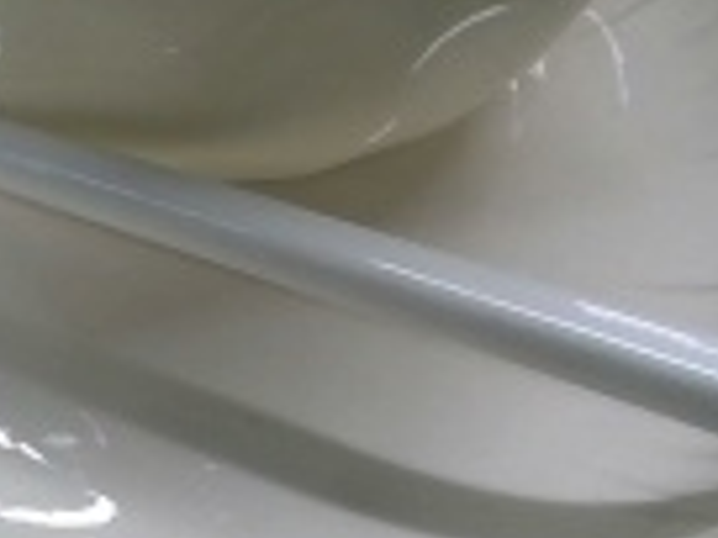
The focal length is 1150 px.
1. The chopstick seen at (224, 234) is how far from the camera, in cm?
11.3cm from the camera.
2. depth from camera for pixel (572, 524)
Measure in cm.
Maybe 12.0cm.
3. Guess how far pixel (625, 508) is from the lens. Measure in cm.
Estimated at 12.0cm.
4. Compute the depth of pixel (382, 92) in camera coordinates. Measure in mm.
The depth is 116mm.
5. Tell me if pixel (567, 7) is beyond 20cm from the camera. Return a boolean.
false
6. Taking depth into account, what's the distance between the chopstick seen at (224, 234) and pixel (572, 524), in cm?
It comes to 4.7cm.
